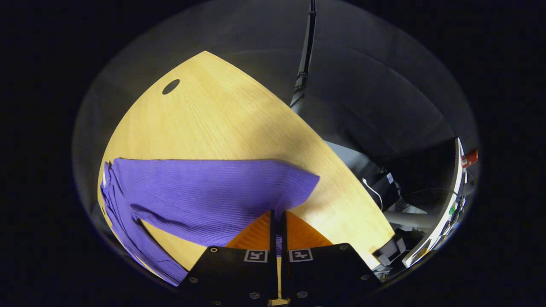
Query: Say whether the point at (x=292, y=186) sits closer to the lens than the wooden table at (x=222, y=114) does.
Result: Yes
